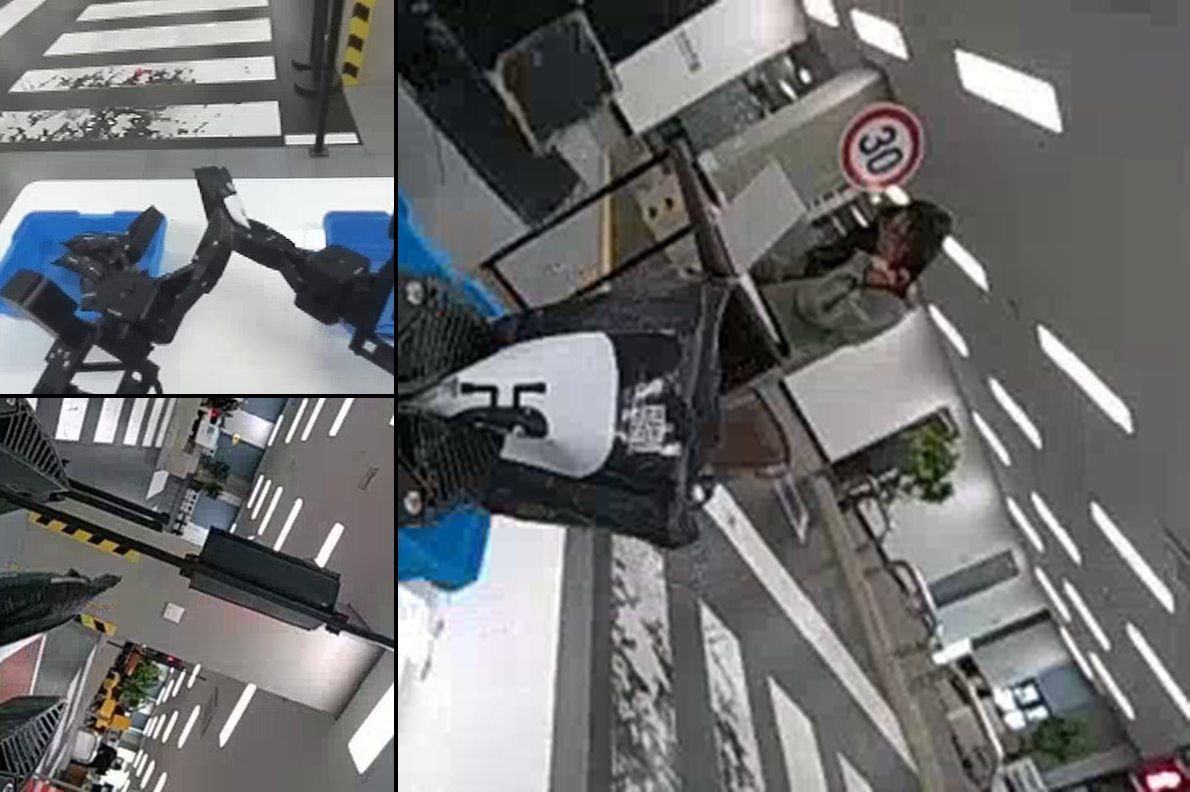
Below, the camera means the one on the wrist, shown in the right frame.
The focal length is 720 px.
Estimate the distance from the camera to the round sign seen at (x=881, y=146). Answer in a sentence.
The camera is 3.58 m from the round sign seen at (x=881, y=146).
What's the actual width across the round sign seen at (x=881, y=146)? Tell me briefly.
About 0.39 m across.
